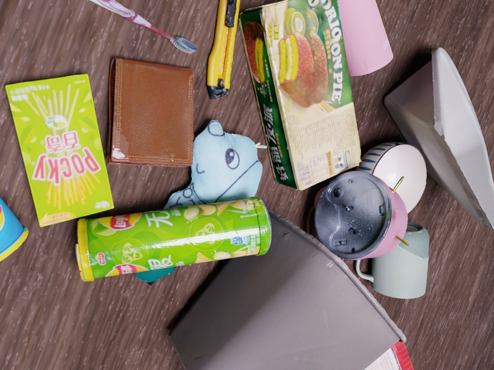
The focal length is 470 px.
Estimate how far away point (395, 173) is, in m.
0.688
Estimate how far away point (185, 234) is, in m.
0.515
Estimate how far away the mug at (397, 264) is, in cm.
76.2
